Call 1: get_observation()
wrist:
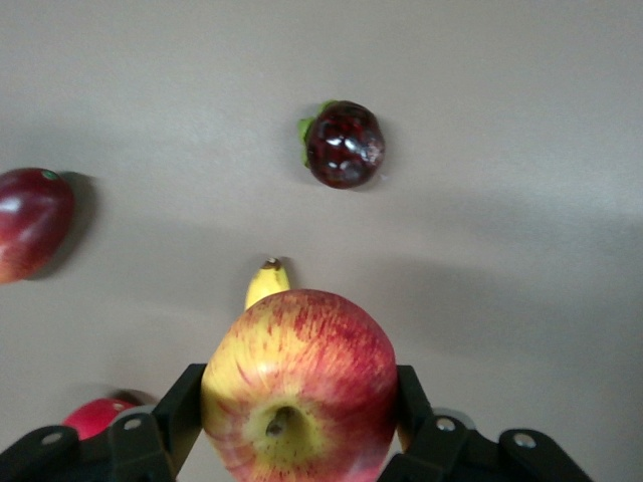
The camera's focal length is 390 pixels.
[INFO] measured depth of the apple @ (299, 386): 120 millimetres
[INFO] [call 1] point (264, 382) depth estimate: 121 millimetres
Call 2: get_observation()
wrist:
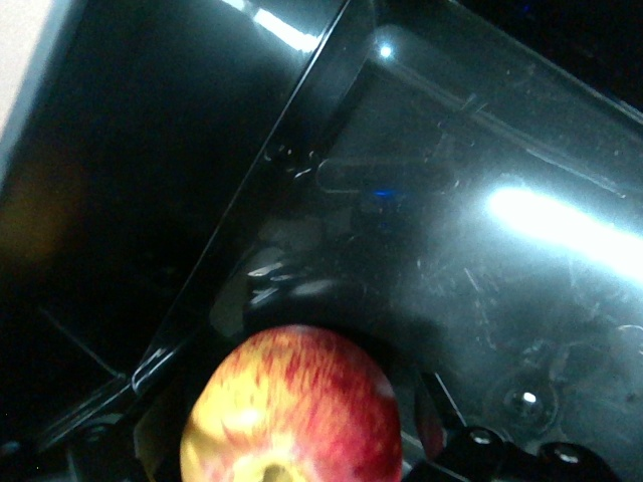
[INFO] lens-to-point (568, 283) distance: 148 millimetres
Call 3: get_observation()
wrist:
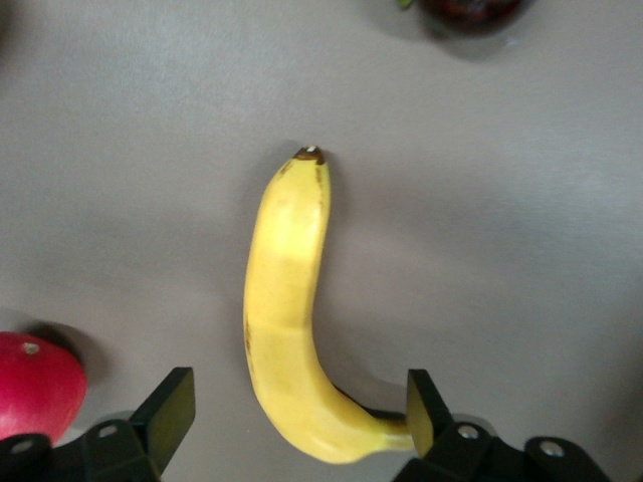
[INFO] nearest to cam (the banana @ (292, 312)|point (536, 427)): the banana @ (292, 312)
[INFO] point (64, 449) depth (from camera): 106 millimetres
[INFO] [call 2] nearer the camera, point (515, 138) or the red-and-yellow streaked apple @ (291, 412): the red-and-yellow streaked apple @ (291, 412)
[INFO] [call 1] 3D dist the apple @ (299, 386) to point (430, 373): 251 millimetres
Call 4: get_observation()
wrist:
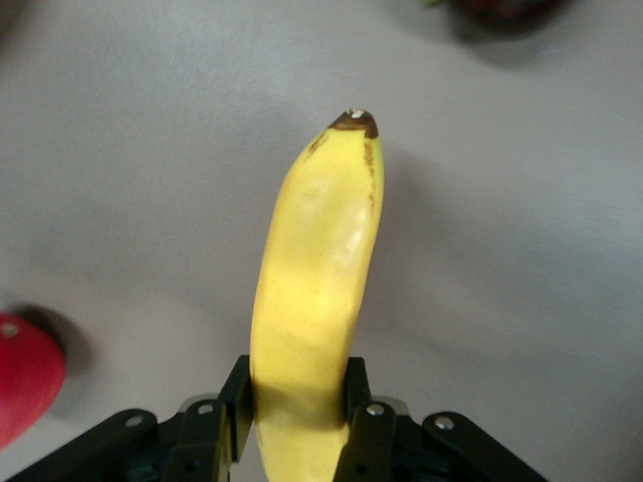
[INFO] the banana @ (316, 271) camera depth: 126 millimetres
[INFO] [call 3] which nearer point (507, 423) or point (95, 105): point (95, 105)
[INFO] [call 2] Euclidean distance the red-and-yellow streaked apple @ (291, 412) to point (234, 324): 75 millimetres
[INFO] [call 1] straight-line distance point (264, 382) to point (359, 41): 272 millimetres
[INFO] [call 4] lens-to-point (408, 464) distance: 107 millimetres
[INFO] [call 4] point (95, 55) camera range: 199 millimetres
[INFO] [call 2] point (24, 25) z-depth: 172 millimetres
